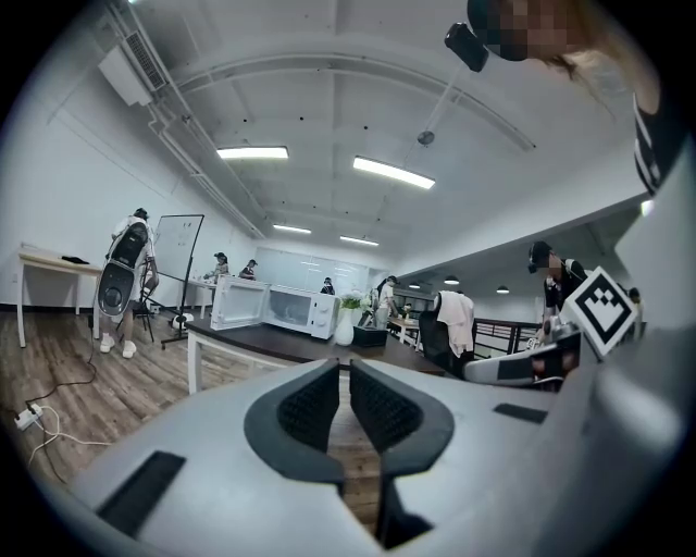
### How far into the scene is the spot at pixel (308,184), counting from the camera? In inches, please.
I'd estimate 160.3 in.

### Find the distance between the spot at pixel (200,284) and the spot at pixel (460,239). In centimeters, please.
It's about 596.7 cm.

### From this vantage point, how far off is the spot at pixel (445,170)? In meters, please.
It's roughly 2.677 m from the lens.

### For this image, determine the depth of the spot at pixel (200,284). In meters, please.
It's roughly 3.099 m from the lens.

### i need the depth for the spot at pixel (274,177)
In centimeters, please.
About 386.0 cm from the camera.

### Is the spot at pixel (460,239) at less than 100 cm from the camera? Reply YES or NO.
NO

